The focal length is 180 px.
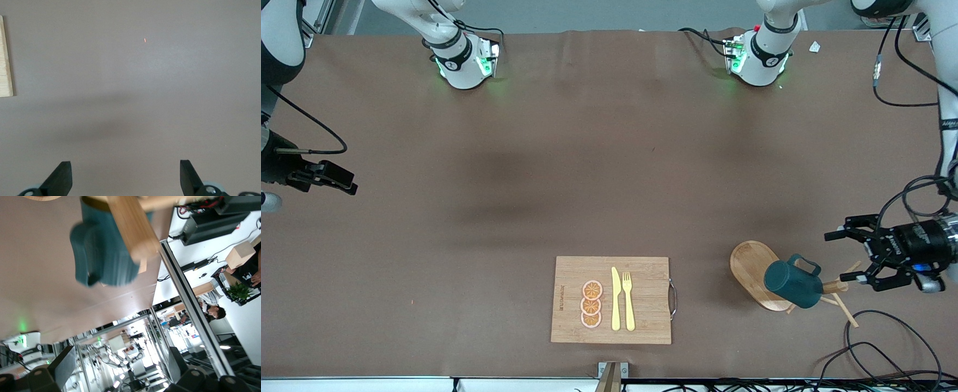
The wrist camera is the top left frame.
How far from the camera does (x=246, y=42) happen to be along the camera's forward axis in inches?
20.98

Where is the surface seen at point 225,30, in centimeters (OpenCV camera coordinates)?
(28.1, -20.1, 53.2)

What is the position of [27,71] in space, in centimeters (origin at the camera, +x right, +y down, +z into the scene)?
(-31.3, -8.0, 56.9)

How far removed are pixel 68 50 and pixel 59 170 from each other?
488 mm

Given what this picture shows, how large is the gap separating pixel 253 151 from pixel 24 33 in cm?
79.6

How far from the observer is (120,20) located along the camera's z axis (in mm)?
541

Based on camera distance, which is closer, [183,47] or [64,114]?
[183,47]

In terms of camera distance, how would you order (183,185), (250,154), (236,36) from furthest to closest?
(250,154)
(236,36)
(183,185)

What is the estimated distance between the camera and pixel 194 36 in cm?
53.8

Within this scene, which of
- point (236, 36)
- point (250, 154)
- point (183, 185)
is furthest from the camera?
point (250, 154)

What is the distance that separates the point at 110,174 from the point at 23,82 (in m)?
0.396

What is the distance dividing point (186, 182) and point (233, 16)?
56.4 cm

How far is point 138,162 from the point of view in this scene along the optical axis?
23.16 inches

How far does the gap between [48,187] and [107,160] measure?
49.7 cm

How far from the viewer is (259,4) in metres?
0.519

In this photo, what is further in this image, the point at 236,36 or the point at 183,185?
the point at 236,36

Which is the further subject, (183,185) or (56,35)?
(56,35)

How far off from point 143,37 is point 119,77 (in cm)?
13.8

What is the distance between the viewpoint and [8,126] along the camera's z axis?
0.591 m

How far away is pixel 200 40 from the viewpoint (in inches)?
21.17

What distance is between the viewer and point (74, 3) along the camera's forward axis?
0.541m

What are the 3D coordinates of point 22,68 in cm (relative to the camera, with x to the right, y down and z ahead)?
(-32.5, -9.1, 56.8)

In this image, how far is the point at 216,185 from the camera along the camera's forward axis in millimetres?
586
